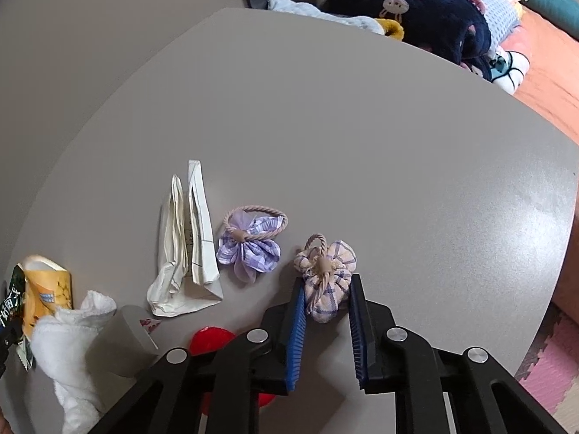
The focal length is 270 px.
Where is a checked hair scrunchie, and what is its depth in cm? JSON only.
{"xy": [328, 278], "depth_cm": 11.0}
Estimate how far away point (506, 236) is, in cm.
13.1
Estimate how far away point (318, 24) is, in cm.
23.3
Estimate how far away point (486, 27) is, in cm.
28.9
